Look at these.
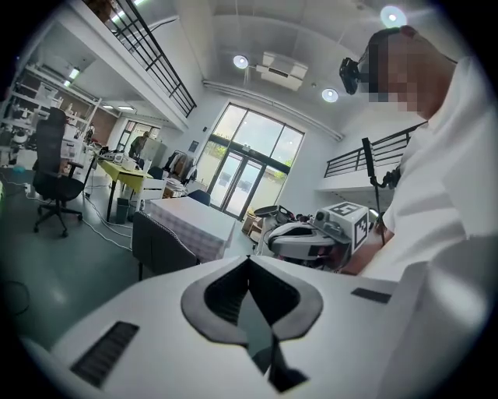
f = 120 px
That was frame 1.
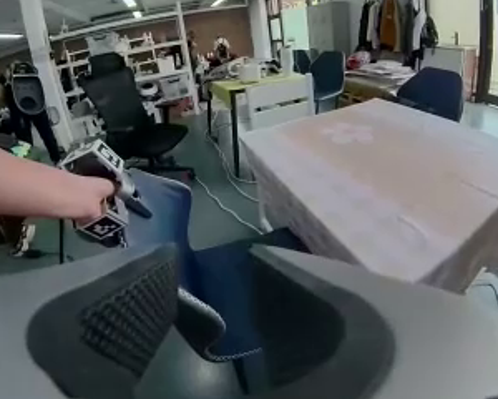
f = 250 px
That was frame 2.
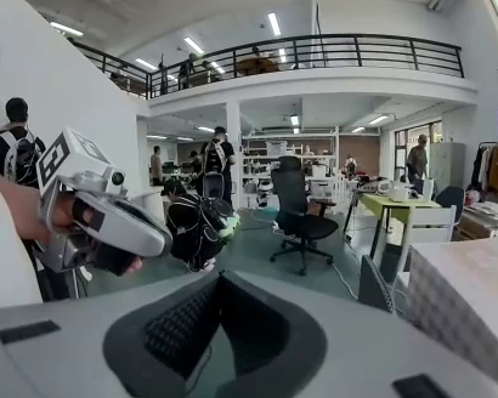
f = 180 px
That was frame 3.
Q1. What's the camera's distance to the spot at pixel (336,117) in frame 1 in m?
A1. 3.69

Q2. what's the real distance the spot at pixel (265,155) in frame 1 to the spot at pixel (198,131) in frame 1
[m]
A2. 2.82

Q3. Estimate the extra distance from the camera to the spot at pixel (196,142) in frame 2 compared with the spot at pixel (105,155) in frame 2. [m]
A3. 2.40

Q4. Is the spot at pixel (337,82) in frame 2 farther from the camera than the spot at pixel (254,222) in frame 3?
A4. no

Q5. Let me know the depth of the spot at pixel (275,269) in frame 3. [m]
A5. 1.91

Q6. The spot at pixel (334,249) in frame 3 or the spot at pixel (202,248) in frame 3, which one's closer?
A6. spot at pixel (202,248) in frame 3

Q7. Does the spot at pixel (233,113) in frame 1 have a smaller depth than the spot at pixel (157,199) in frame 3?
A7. no

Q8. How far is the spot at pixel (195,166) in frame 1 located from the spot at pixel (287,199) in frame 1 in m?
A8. 3.54

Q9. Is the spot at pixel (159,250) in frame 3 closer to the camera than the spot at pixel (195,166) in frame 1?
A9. yes

